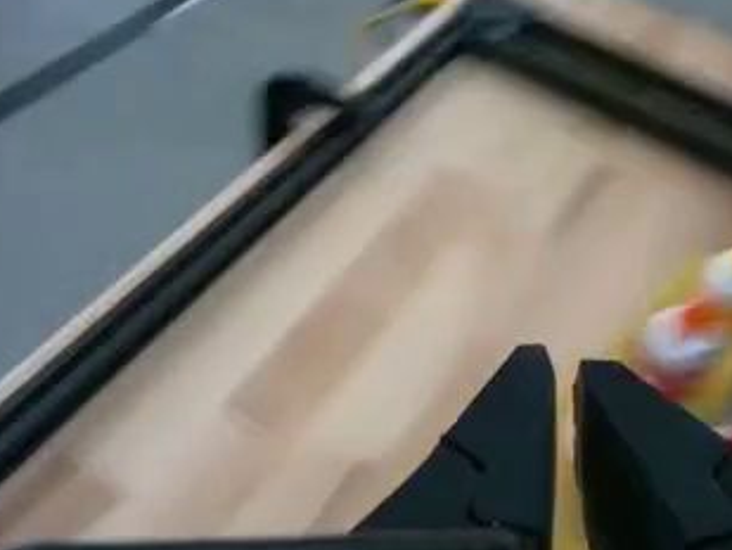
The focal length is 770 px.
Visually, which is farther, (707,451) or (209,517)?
(209,517)

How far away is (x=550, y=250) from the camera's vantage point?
47.9cm

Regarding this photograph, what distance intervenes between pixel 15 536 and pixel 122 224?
4.305 ft

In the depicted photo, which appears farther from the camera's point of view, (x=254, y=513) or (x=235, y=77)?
(x=235, y=77)

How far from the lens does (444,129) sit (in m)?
0.54

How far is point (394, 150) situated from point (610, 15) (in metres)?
0.27

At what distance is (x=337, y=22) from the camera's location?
2.06 metres

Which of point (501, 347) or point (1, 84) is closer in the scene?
point (501, 347)

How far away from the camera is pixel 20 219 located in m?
1.61

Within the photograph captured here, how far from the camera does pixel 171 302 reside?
0.43 m

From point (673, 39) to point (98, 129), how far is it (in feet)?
4.67

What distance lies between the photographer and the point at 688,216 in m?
0.50

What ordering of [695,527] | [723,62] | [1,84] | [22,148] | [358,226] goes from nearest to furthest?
[695,527], [358,226], [723,62], [22,148], [1,84]

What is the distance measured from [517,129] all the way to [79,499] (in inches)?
14.13

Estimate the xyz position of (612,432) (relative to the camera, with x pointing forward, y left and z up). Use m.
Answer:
(0.078, -0.026, -0.017)

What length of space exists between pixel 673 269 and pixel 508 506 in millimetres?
452

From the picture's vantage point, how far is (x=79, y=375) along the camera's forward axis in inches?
15.58

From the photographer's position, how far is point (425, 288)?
45.6 cm

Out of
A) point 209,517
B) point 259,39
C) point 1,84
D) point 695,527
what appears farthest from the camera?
point 259,39

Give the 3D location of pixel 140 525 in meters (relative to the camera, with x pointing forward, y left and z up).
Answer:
(0.369, 0.098, -0.112)

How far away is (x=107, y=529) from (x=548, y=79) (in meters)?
0.42

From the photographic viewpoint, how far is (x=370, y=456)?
390 mm

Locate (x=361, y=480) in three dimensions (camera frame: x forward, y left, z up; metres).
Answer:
(0.383, 0.000, -0.100)
